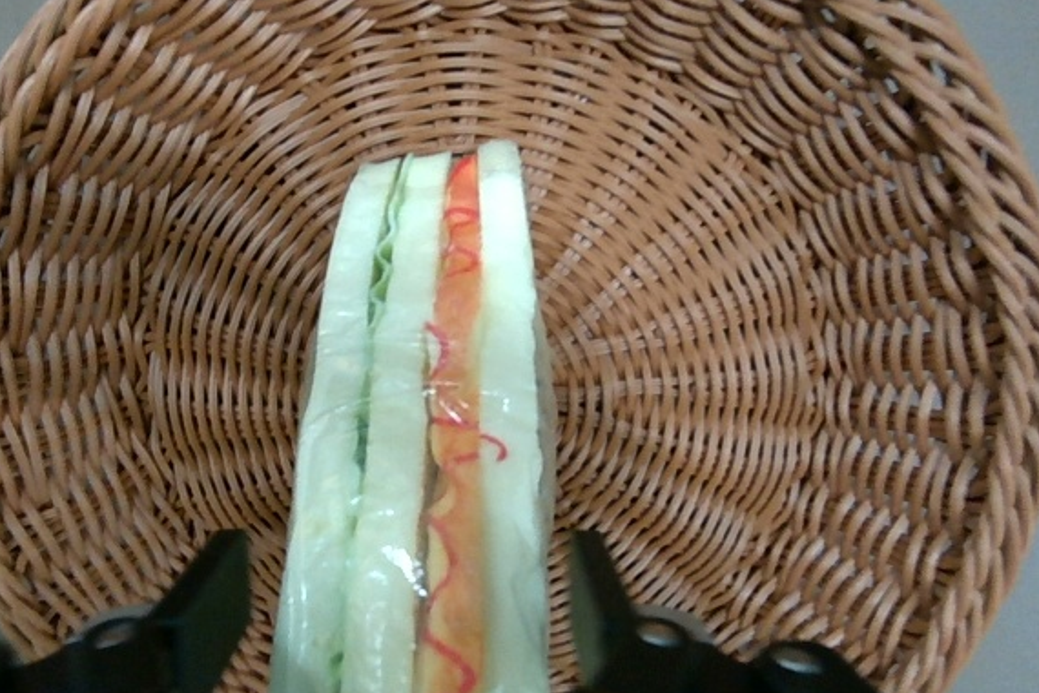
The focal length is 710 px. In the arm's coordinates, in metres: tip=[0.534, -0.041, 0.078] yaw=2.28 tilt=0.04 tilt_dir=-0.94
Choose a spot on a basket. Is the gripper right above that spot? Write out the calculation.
Basket: at (786, 201)
Going straight down, the gripper lands at: (413, 555)
Offset right in the picture ≈ 0.106 m
Offset up in the picture ≈ 0.080 m
Picture right, in the arm's axes = (cos(yaw), sin(yaw)) = (cos(2.28), sin(2.28)) = (-0.651, 0.759)
Picture up, in the arm's axes = (-sin(yaw), cos(yaw)) = (-0.759, -0.651)
Move = offset right * picture right + offset up * picture up = 0.106 * (-0.651, 0.759) + 0.080 * (-0.759, -0.651) = (-0.130, 0.028) m
New position = tip + move = (0.534, -0.041) + (-0.130, 0.028) = (0.404, -0.013) m
Distance to move = sqrt((-0.130)^2 + 0.028^2) = 0.133 m
Lined up (within 0.02 m)? 0.133 >= 0.02, so no
